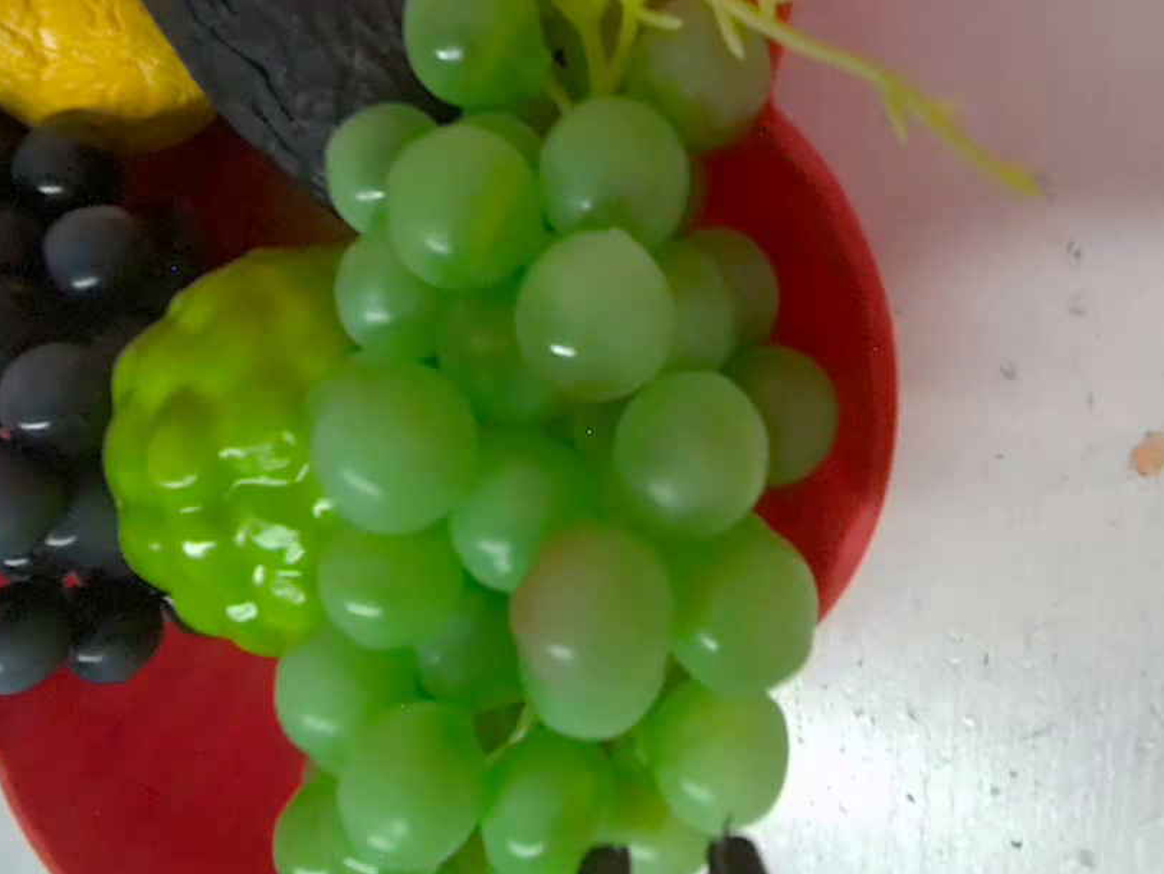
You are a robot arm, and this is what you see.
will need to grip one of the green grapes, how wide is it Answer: 19 mm
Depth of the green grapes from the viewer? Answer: 111 mm
